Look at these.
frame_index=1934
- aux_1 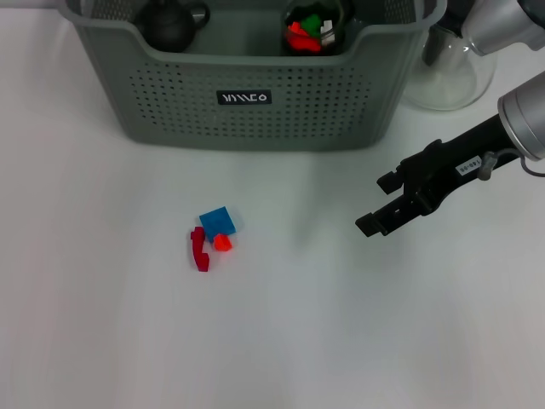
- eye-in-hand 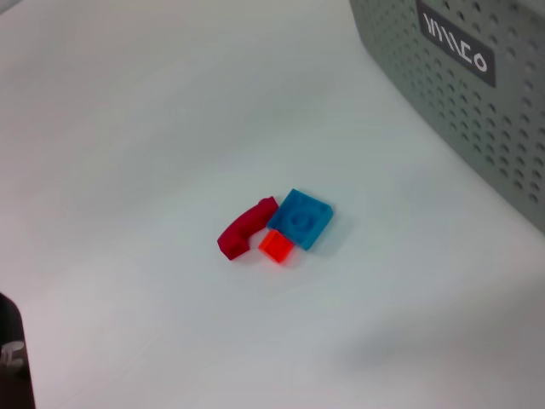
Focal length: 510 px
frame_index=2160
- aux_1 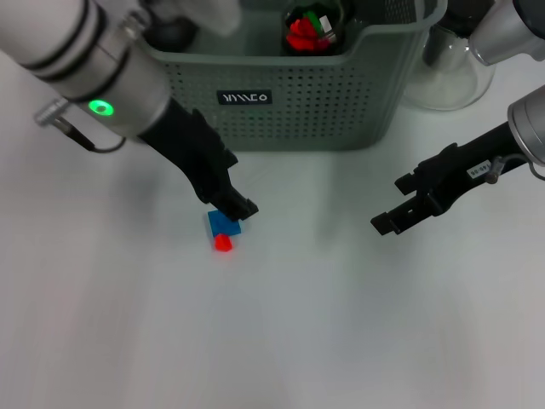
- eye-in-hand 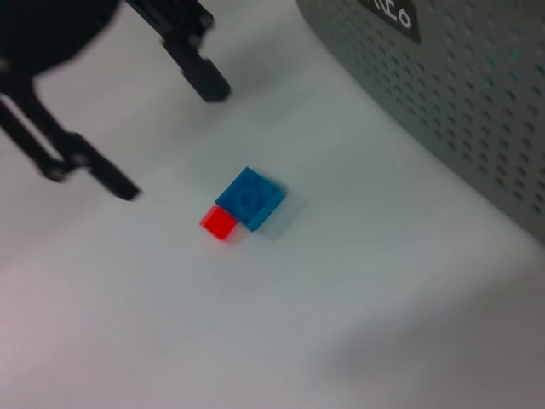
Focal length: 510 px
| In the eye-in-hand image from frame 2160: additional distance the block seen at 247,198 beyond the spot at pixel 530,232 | 2.6 inches |
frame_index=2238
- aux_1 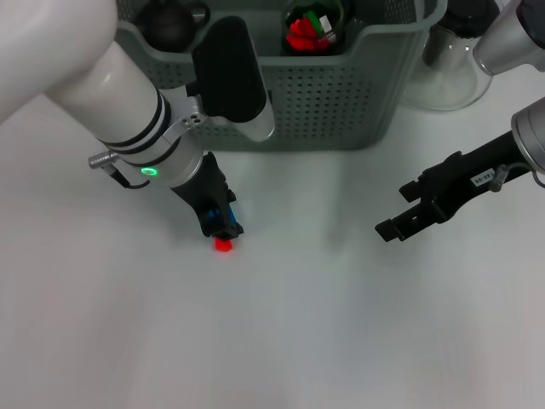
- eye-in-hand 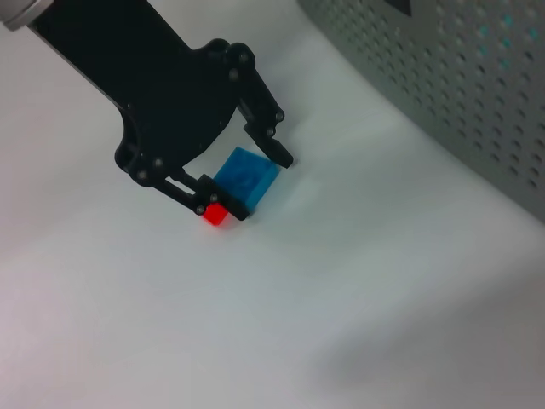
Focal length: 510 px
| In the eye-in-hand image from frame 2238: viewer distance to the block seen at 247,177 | 12.6 inches |
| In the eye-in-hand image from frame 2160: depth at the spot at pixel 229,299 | 12.0 inches |
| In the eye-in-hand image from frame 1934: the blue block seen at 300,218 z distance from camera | 13.2 inches |
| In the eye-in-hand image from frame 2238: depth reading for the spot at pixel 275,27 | 15.3 inches |
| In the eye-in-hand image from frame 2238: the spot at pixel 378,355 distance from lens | 10.1 inches |
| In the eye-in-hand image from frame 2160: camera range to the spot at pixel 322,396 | 10.3 inches |
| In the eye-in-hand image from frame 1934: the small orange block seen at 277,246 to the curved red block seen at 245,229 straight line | 1.1 inches |
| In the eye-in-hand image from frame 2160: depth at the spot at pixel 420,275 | 10.9 inches |
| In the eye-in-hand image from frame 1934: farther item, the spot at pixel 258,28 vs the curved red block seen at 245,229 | the spot at pixel 258,28 |
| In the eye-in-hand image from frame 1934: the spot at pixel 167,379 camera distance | 12.7 inches |
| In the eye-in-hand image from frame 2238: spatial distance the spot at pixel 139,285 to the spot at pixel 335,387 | 5.5 inches |
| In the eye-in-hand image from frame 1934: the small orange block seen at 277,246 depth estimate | 13.0 inches |
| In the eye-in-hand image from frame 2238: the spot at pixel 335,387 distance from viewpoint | 10.0 inches |
